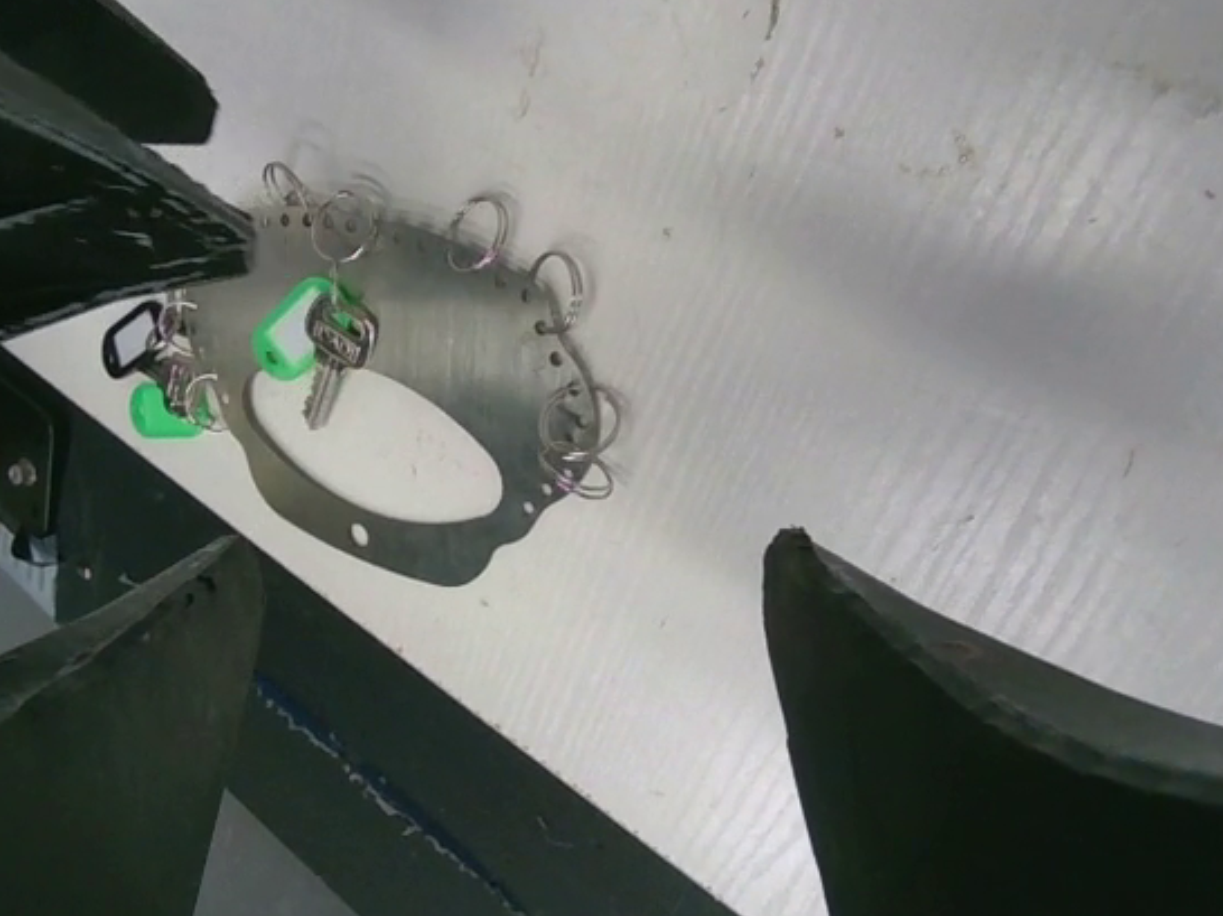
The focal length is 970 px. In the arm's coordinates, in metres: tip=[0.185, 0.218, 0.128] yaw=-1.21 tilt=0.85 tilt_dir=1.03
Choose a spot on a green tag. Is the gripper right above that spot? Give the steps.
Green tag: pixel (283, 348)
Where the gripper would land: (783, 410)
Error right in the image ≈ -0.178 m
Error up in the image ≈ 0.000 m
Image right, in the arm's axes = (cos(yaw), sin(yaw)) = (cos(-1.21), sin(-1.21)) = (0.353, -0.936)
Image up, in the arm's axes = (-sin(yaw), cos(yaw)) = (0.936, 0.353)
Move = error right × image right + error up × image up = -0.178 × (0.353, -0.936) + 0.000 × (0.936, 0.353) = (-0.063, 0.167) m
Target = tip + move = (0.185, 0.218) + (-0.063, 0.167) = (0.122, 0.385) m
Distance to move = √((-0.063)² + 0.167²) = 0.178 m
Lined up (within 0.02 m)? 0.178 ≥ 0.02, so no
